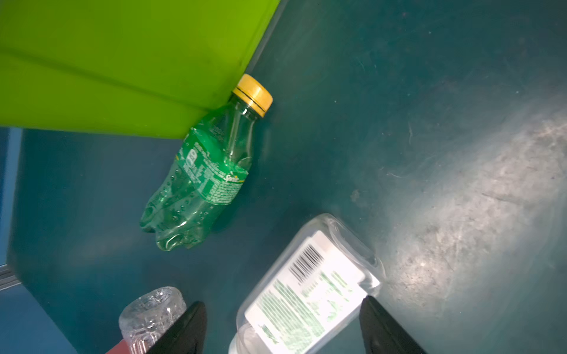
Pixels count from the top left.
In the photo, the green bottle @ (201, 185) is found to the left of the gripper.
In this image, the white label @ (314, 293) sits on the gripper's right.
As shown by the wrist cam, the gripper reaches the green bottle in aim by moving up.
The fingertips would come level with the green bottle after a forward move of 8.2 cm.
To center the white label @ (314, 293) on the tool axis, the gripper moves 2.6 cm right and 3.5 cm down.
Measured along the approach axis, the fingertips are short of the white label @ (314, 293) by 3.4 cm.
